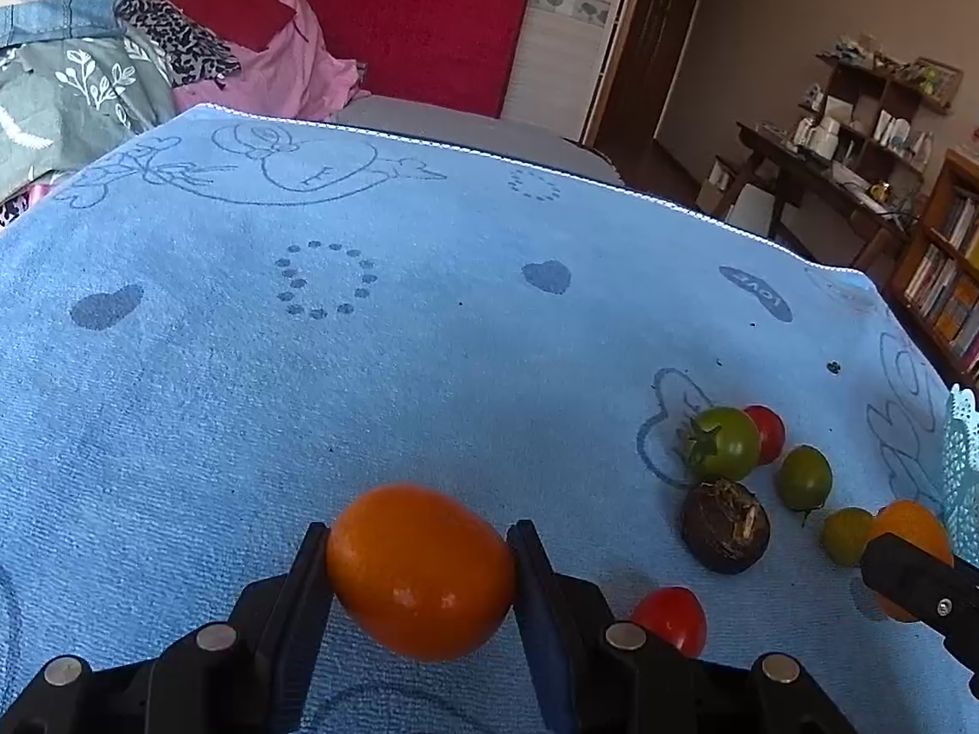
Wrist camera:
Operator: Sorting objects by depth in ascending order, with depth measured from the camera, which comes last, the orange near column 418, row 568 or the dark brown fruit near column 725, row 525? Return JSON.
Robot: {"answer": "the dark brown fruit"}
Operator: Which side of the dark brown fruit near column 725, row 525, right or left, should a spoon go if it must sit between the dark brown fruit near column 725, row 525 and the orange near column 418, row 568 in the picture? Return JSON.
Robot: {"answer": "left"}
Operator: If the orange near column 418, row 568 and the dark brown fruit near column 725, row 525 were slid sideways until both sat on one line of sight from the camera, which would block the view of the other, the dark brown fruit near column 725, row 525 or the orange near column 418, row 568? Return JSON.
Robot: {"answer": "the orange"}
